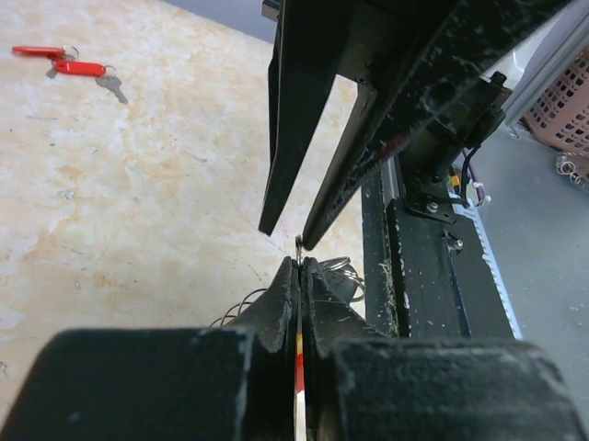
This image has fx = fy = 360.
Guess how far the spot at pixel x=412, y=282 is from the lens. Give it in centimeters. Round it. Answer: About 35 cm
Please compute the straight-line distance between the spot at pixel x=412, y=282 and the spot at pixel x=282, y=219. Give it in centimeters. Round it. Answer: About 14 cm
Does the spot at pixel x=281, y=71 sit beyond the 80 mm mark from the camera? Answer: Yes
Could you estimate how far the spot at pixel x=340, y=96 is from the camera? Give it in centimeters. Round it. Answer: About 58 cm
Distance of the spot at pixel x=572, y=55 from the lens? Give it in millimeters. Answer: About 648 mm
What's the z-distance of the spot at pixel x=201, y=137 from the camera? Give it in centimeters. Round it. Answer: About 39 cm
